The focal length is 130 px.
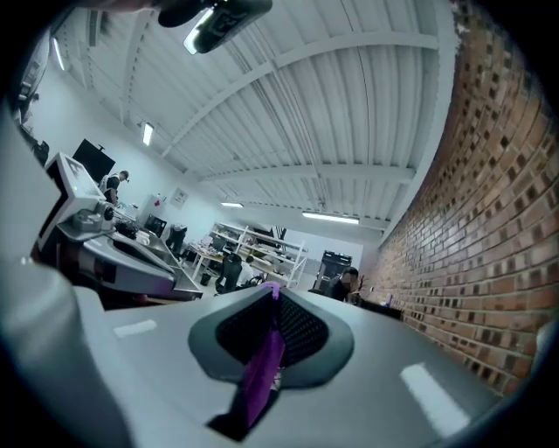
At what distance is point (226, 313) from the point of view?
2.42 inches

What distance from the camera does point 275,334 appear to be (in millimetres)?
95

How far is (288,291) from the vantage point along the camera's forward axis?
9.7 cm

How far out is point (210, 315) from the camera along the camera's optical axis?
0.057 m

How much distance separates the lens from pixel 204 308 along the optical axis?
62 millimetres

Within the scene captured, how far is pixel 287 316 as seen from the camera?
8.9 centimetres

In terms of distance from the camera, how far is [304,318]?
72mm

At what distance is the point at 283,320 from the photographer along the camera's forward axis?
0.311ft

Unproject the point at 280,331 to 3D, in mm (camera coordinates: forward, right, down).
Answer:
(96, 1, 104)

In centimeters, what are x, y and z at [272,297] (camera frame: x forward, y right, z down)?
(9.8, -0.6, 6.7)

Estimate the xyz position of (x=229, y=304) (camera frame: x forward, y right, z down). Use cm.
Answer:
(7.0, -3.1, 5.6)

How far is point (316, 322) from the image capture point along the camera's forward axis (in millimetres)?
63
